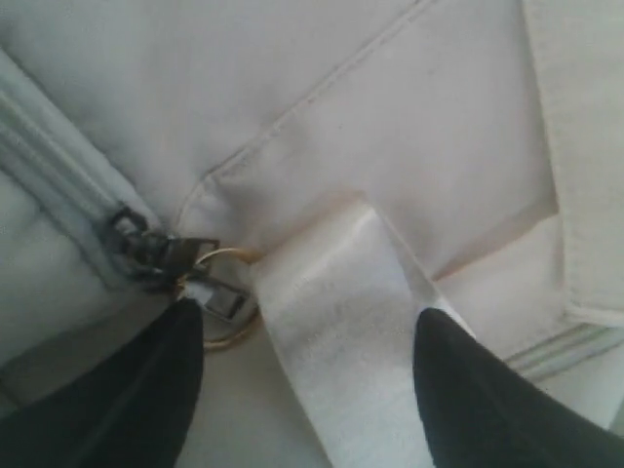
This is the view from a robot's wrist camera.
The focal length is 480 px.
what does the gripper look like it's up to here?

It seems to be going for the zipper pull, probably to open or close the zipper.

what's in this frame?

A blurry close-up of pale fabric with a zipper, stitched seams and a light strip of material, with two dark gripper fingers at the bottom edge.

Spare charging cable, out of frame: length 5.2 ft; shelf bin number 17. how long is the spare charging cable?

The spare charging cable is 5.2 ft long.

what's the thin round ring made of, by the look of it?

Brass-coloured metal

I want to know how far the point @ <390, 118> is from the camera. (in centimeters)

13.5 centimeters.

